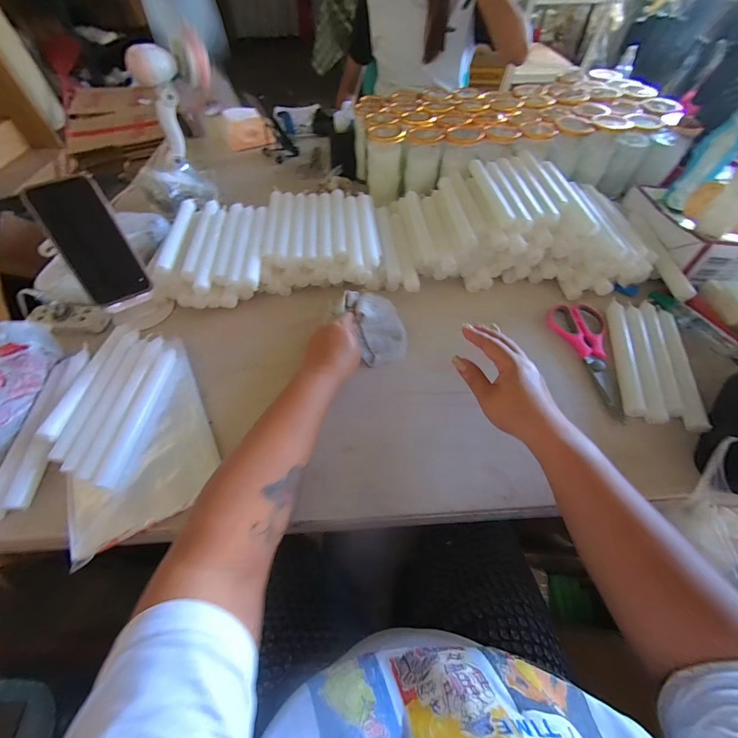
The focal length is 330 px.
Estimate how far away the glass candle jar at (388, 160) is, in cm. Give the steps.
Opposite edges: (386, 124), (383, 205)
Physical size ≈ 16.1 cm
Apparent size = √((386 - 383)² + (205 - 124)²) = 81 px
Distance from the camera = focal length · physical size / apparent size = 330 · 16.1 / 81 = 65.6 cm
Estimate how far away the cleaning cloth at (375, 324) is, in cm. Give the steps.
Opposite edges: (355, 291), (383, 365)
Physical size ≈ 11.8 cm
Apparent size = √((383 - 355)² + (365 - 291)²) = 79 px
Distance from the camera = focal length · physical size / apparent size = 330 · 11.8 / 79 = 49.3 cm
